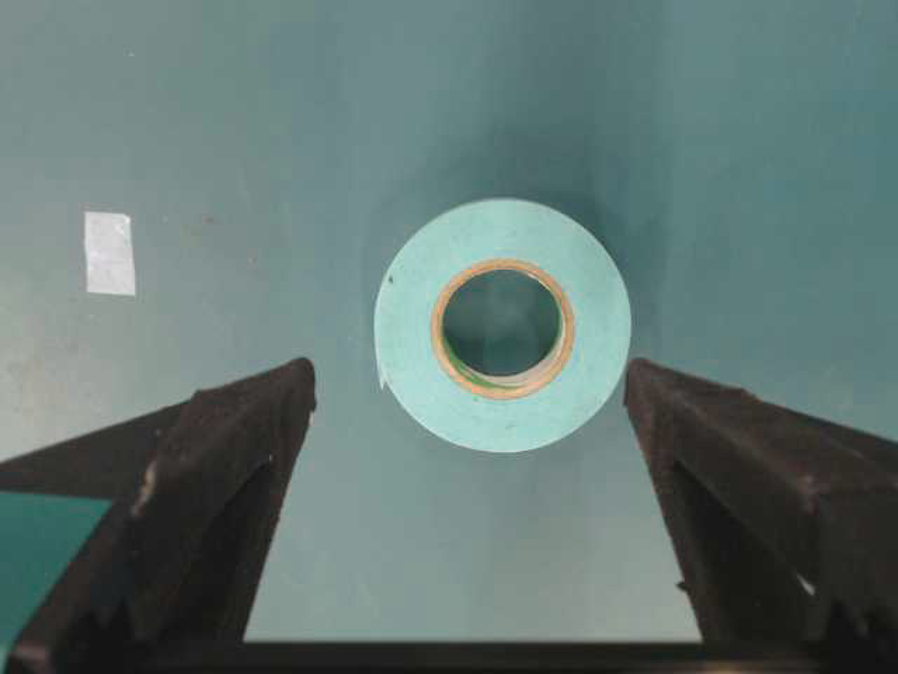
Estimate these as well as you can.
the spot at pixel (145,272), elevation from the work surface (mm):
0
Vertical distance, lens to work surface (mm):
197
